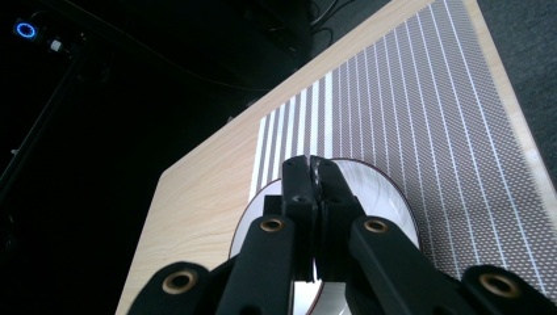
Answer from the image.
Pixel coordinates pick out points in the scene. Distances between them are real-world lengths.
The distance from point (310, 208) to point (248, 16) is 160 cm.
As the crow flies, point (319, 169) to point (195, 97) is 164 cm.
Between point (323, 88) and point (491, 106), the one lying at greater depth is point (323, 88).
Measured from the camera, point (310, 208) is 8 cm away.
